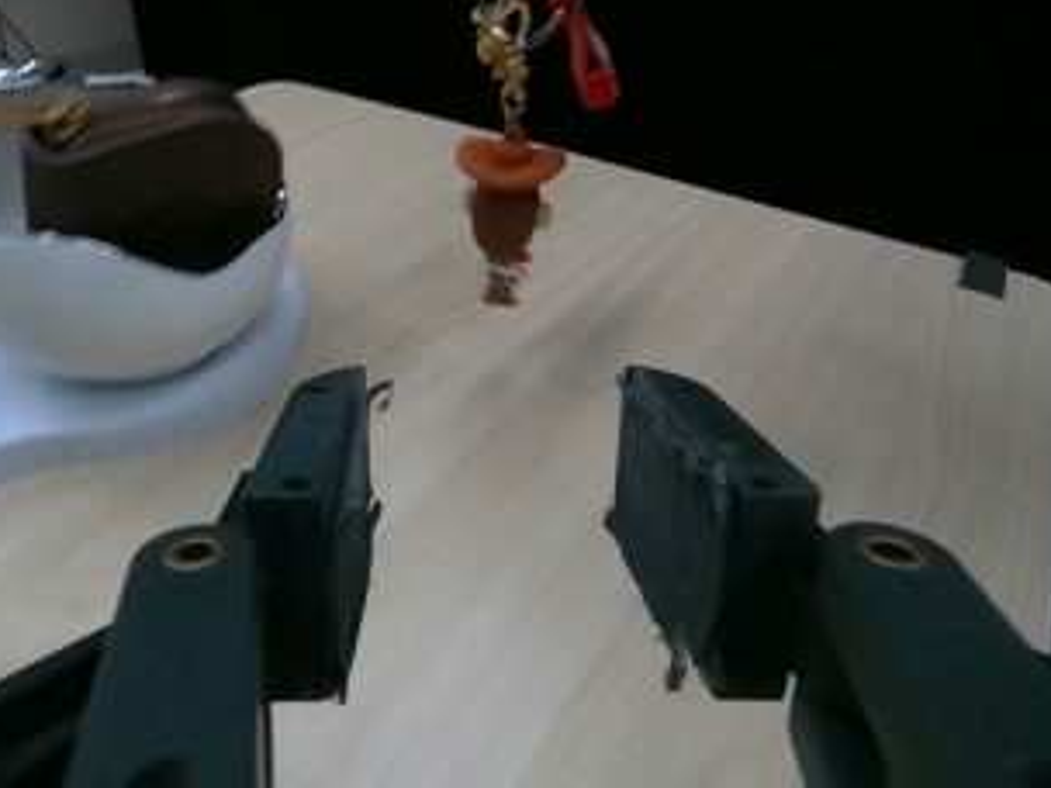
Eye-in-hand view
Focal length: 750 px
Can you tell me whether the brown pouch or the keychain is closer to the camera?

The brown pouch.

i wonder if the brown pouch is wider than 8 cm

No.

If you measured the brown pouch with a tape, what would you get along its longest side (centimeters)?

About 8.4 cm.

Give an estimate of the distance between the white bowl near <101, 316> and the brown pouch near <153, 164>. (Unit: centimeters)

About 5.3 cm.

